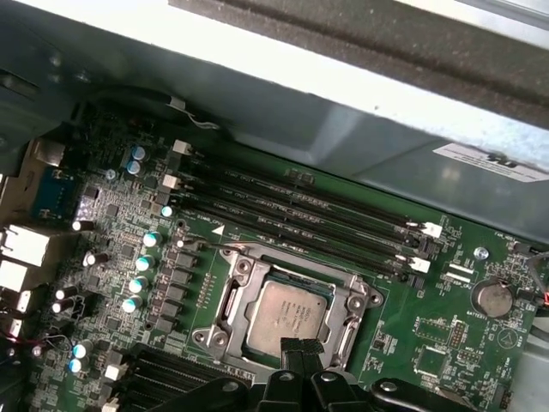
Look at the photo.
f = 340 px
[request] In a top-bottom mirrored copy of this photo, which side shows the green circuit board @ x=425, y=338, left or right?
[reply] right
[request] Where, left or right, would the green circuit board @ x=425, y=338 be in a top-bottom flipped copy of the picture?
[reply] right
